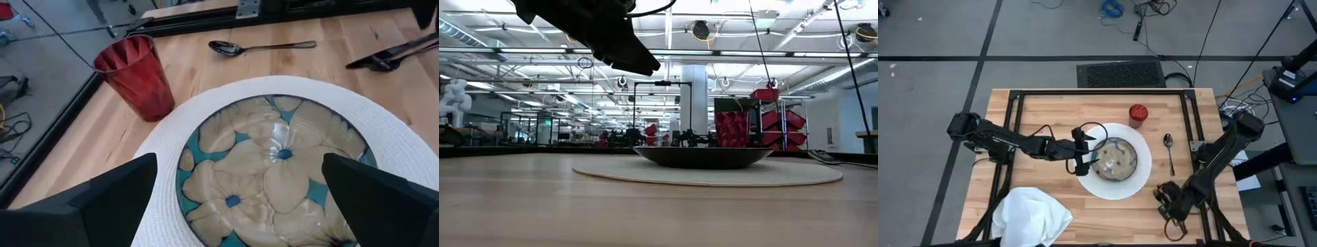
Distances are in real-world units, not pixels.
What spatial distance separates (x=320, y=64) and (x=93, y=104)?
0.44 meters

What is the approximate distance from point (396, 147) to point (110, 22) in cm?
350.9

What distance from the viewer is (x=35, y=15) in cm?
379.3

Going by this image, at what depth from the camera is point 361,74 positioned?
1.128 feet

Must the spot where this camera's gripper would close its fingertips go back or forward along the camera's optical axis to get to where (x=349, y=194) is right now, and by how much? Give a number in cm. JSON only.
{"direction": "back", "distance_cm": 2.1}

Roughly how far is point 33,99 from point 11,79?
0.49m

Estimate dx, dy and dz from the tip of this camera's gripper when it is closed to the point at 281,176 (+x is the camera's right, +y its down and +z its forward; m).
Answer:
(0.060, 0.040, 0.150)

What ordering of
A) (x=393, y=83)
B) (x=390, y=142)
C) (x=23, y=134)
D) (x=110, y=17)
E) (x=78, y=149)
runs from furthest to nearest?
(x=110, y=17) → (x=23, y=134) → (x=78, y=149) → (x=393, y=83) → (x=390, y=142)

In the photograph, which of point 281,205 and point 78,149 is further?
point 78,149

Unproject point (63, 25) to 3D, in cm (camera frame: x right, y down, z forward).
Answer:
(-232.3, -147.2, 323.4)

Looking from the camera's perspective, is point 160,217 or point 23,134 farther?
point 23,134

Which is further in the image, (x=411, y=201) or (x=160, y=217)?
(x=160, y=217)

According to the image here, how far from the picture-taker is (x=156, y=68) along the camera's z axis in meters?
0.32

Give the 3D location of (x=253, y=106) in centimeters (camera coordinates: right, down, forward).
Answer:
(4.7, -2.7, 32.1)

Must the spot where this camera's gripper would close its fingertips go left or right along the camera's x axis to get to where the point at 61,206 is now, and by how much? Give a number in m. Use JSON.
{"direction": "left", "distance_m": 0.052}

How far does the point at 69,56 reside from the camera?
264.4 cm

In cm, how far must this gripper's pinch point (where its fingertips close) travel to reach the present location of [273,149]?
18.3

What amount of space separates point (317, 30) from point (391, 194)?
0.46 metres

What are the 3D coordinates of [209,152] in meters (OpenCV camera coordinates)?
(-0.016, 0.035, 0.297)

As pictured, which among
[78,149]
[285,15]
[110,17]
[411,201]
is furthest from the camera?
[110,17]

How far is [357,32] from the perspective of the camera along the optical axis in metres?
0.41

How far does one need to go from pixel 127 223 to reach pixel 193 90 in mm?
341

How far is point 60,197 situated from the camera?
0.209 feet

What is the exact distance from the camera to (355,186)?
0.08 m

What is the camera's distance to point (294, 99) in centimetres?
30.6

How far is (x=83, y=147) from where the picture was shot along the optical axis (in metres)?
0.37

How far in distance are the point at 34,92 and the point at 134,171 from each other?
9.510ft
